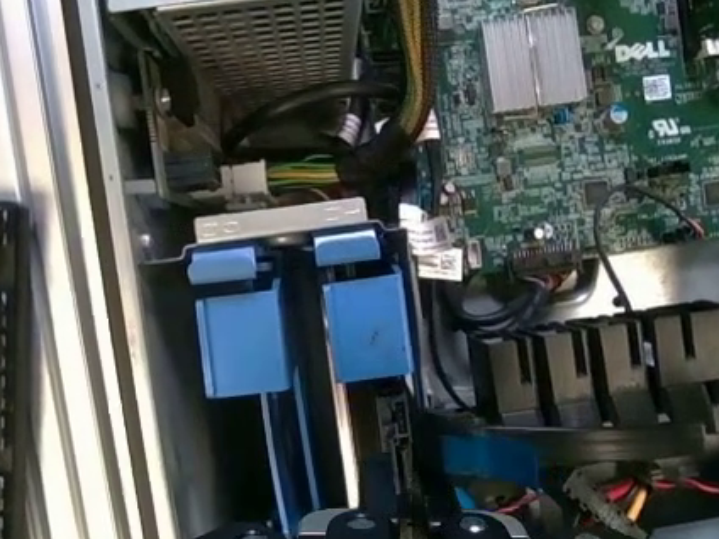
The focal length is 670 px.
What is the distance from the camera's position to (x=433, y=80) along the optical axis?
23.8 cm

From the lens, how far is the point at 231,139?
0.239 m

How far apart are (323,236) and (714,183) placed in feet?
0.758

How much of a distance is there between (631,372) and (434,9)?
0.486 ft

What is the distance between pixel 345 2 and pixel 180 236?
7.8 cm

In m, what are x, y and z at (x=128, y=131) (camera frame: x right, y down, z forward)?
(-0.064, -0.038, 0.182)

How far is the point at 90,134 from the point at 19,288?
0.188 meters

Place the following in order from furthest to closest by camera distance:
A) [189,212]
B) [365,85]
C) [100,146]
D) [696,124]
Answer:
[696,124]
[365,85]
[189,212]
[100,146]

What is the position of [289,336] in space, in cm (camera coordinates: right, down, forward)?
(-2.0, 1.9, 18.6)

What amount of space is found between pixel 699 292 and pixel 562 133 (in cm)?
10.9

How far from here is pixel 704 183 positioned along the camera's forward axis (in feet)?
1.049

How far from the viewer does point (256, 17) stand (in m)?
0.177

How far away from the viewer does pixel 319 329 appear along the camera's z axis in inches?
7.97

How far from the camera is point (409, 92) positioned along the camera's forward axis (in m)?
0.237

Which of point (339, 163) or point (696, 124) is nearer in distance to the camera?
point (339, 163)

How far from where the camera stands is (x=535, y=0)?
0.312m

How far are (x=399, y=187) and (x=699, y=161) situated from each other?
0.159 m

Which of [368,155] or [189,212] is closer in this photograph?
[189,212]

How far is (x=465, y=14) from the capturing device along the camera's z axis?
31.2 cm

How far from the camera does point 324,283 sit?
0.600 feet

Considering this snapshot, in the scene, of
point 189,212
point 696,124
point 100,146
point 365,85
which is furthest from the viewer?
point 696,124

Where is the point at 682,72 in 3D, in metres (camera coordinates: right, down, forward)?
(0.154, -0.094, 0.318)

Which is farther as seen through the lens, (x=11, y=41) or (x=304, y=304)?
(x=11, y=41)
